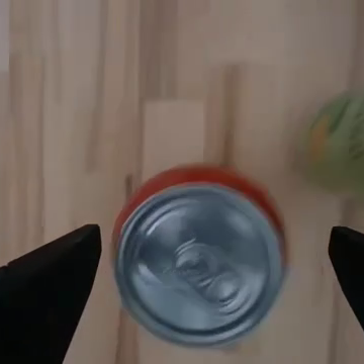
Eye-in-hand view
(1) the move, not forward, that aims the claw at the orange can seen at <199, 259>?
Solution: 0.7 cm to the left, 0.4 cm down.
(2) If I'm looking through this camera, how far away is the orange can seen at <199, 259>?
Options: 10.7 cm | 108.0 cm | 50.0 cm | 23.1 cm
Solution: 10.7 cm
